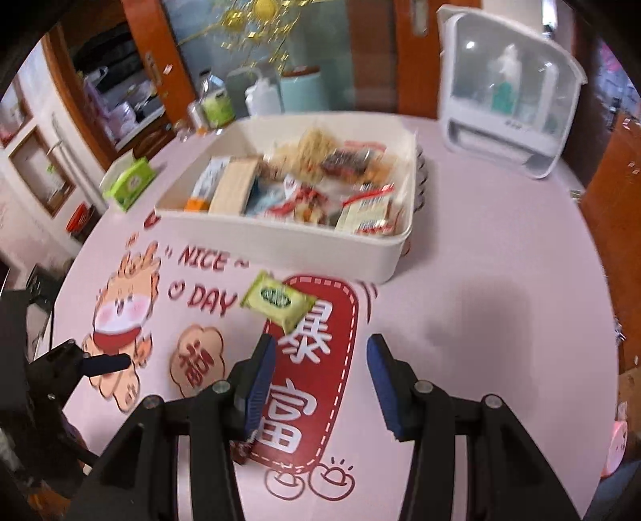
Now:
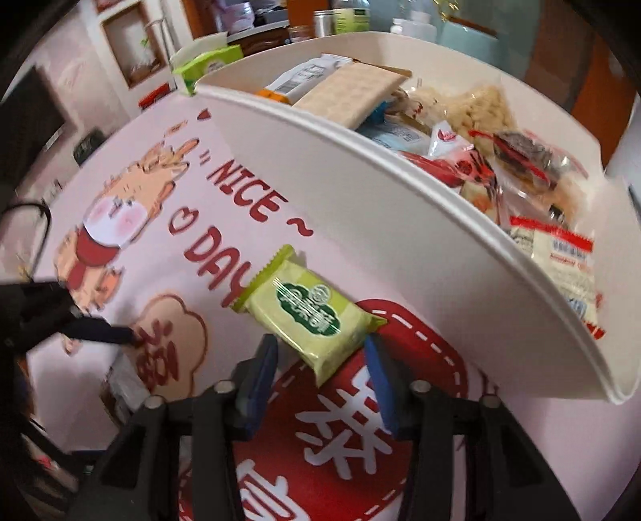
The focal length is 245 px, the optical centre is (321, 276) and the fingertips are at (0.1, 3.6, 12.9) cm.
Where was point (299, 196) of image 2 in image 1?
[234, 248]
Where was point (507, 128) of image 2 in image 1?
[330, 151]
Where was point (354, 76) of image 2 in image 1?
[235, 171]
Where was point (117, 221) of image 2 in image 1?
[127, 312]
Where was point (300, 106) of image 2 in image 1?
[215, 203]
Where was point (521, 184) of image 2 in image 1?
[343, 181]
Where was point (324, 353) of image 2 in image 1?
[285, 315]
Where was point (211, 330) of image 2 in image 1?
[221, 331]
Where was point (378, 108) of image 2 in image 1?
[254, 184]
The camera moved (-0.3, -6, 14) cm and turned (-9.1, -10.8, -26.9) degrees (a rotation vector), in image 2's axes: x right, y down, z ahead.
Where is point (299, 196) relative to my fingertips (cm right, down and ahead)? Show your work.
Match in image 1: (234, 248)
Lens distortion: too large to triangulate
Depth by eye ≈ 14.6 cm
Right of the camera = (x − centre x) × depth ÷ focal length = (299 − 321) × 14.6 ÷ 245 = -1.3 cm
Down from the camera = (y − centre y) × depth ÷ focal length = (196 − 276) × 14.6 ÷ 245 = -4.8 cm
From the fingertips = (right, down, depth) − fingertips = (-1.3, -4.8, 14.6) − (0.1, 3.6, 12.9) = (-1.4, -8.4, 1.7) cm
If I closed now, would that point be between the fingertips? no
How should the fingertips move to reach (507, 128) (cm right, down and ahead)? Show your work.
Match in image 1: (330, 151)
Lens distortion: too large to triangulate
Depth by eye ≈ 13.9 cm
Right of the camera ≈ 16.5 cm
Down from the camera ≈ -13.1 cm
From the fingertips = (right, down, depth) − fingertips = (16.5, -13.1, 13.9) − (0.1, 3.6, 12.9) = (16.4, -16.7, 1.0) cm
If I closed now, would that point be between the fingertips? no
